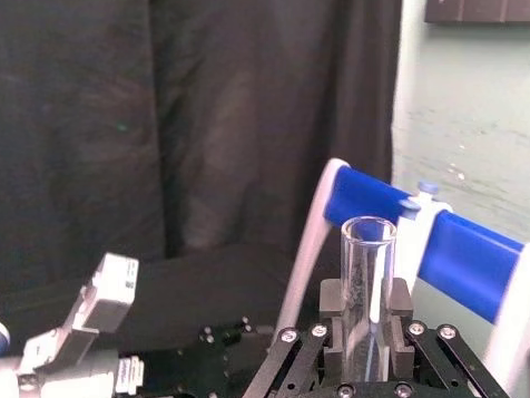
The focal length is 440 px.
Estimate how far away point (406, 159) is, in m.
0.986
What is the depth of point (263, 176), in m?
0.893
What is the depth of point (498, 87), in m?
0.784
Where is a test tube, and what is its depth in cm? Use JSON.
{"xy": [364, 274], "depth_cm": 13.8}
